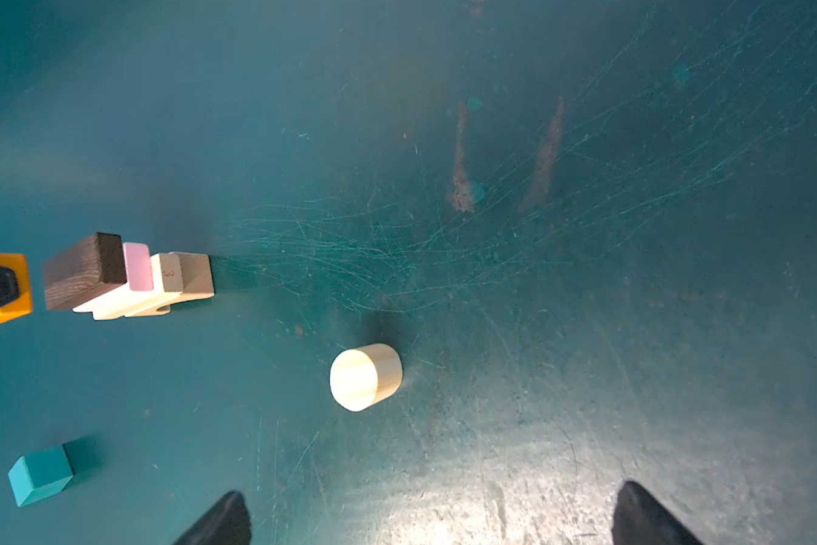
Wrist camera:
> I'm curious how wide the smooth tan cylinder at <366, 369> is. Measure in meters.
0.029 m
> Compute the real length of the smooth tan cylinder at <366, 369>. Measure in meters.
0.041 m
